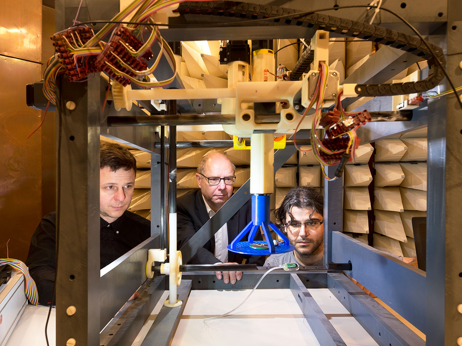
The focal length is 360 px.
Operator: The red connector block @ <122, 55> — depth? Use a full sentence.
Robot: The distance from the camera to the red connector block @ <122, 55> is 699 millimetres.
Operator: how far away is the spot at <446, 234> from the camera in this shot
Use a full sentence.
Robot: Relative to the camera, the spot at <446, 234> sits at a depth of 760 millimetres.
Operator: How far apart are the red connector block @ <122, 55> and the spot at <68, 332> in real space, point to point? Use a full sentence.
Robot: The vector from the red connector block @ <122, 55> to the spot at <68, 332> has a length of 581 millimetres.
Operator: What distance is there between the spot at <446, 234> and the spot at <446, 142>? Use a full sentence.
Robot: The spot at <446, 234> and the spot at <446, 142> are 195 millimetres apart.
